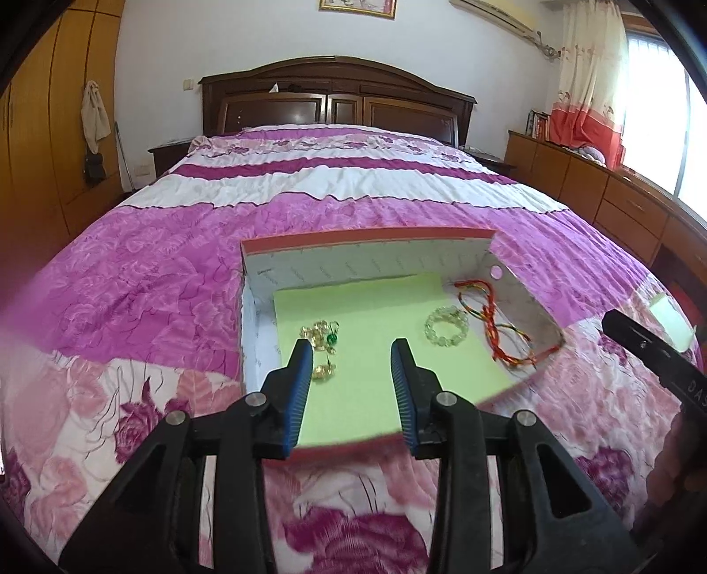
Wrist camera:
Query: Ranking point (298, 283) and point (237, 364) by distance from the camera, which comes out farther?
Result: point (298, 283)
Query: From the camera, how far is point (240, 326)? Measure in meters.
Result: approx. 0.188 m
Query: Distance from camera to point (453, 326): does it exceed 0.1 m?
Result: yes
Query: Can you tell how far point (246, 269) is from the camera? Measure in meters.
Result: approx. 0.230 m
